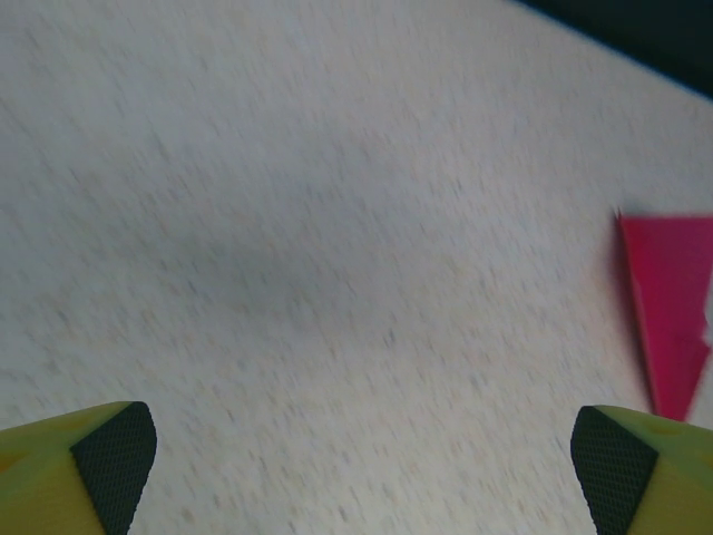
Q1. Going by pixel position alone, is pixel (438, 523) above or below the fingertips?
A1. below

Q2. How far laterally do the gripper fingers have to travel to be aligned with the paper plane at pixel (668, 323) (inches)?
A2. 9.2 in right

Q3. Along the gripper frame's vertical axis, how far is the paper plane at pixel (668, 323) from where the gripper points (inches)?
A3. 4.5 in down

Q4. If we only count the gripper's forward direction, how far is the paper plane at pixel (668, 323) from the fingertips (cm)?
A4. 20.8 cm

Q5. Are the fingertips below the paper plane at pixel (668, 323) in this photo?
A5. yes

